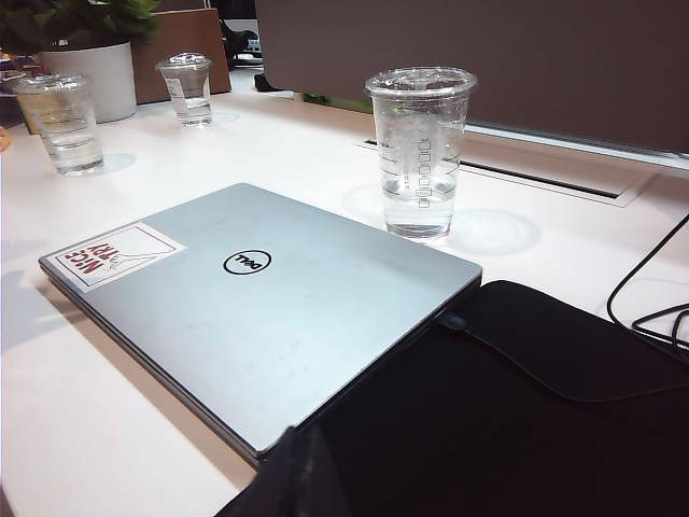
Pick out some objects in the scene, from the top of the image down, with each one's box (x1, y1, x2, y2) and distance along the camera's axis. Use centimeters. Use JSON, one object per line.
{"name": "green potted plant", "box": [0, 0, 159, 122], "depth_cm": 93.1}
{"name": "brown cardboard box", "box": [132, 9, 230, 103], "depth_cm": 103.6}
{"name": "white plant pot", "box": [42, 42, 136, 123], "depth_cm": 91.6}
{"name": "clear plastic cup", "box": [156, 53, 212, 126], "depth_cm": 83.9}
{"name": "clear plastic cup", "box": [365, 67, 477, 239], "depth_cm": 39.2}
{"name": "clear plastic cup", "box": [14, 74, 103, 176], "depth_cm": 63.9}
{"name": "silver laptop", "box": [39, 184, 481, 465], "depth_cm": 35.4}
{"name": "black desk mat", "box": [219, 282, 689, 517], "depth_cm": 27.4}
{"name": "black cable", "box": [436, 311, 689, 404], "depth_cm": 34.1}

